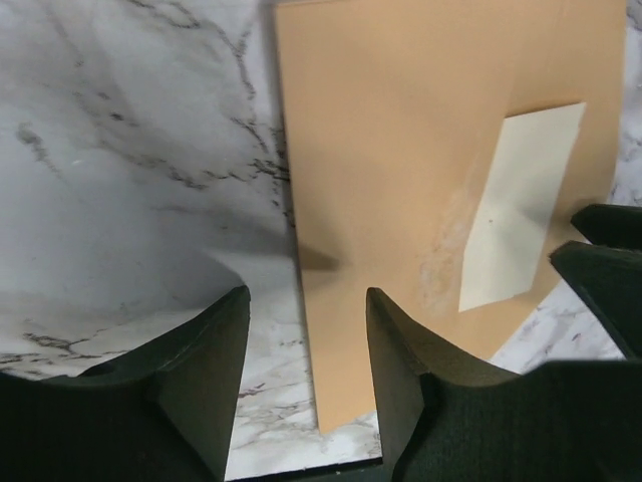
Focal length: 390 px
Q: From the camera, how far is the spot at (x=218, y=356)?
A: 10.3 cm
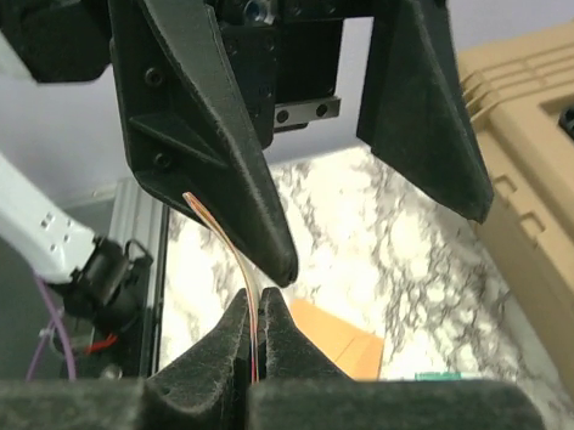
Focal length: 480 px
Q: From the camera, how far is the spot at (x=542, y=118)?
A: 44.4 cm
